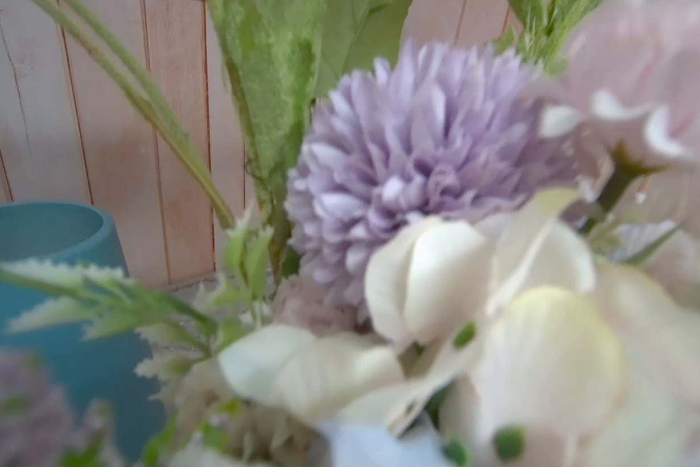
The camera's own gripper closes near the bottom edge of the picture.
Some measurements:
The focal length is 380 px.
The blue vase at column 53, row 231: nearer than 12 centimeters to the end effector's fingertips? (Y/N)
N
